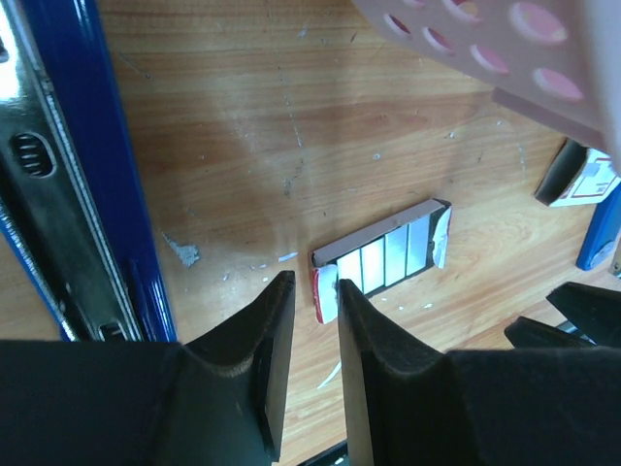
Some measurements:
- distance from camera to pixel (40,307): 118 millimetres.
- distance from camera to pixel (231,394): 49 millimetres.
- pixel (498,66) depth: 73 millimetres.
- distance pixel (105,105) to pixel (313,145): 66 millimetres.
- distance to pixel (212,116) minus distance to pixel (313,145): -23 millimetres.
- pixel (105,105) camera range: 91 millimetres.
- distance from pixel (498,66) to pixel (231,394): 75 millimetres.
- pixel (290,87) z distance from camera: 117 millimetres.
